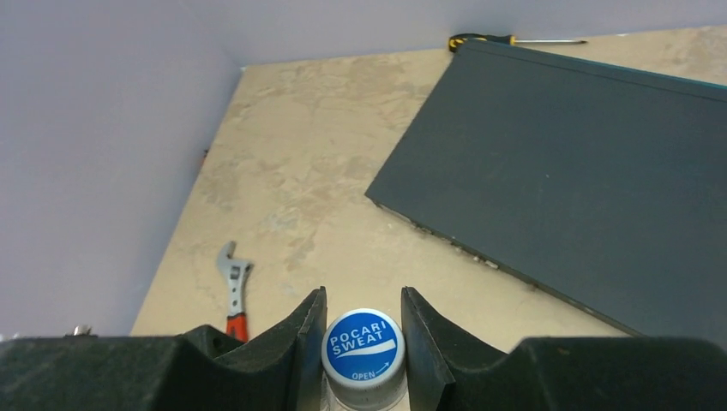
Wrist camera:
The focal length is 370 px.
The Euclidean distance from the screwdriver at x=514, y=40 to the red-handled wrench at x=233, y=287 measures 58 centimeters.
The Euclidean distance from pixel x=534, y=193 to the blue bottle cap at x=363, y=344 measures 37 centimeters.
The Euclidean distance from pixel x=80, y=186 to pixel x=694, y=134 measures 82 centimeters.
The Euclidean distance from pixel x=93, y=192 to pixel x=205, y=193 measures 17 centimeters.
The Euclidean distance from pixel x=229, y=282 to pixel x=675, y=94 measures 64 centimeters.
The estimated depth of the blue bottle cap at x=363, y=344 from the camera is 12 centimeters.
